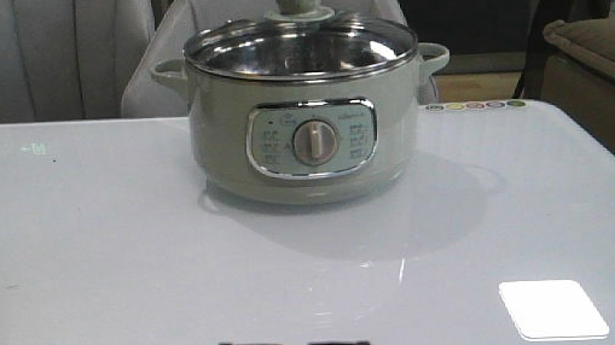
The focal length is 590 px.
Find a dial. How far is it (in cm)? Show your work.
Location: (314, 139)
Endpoints: (315, 120), (315, 165)
Size in pixels = 165 − 120 = 45 px
Real size ≈ 4.1 cm
Distance from the camera = focal length × real size ÷ size in pixels = 590 × 4.1 ÷ 45 = 53.8 cm
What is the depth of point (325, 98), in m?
0.523
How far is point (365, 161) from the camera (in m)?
0.556
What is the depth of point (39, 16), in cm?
141.5
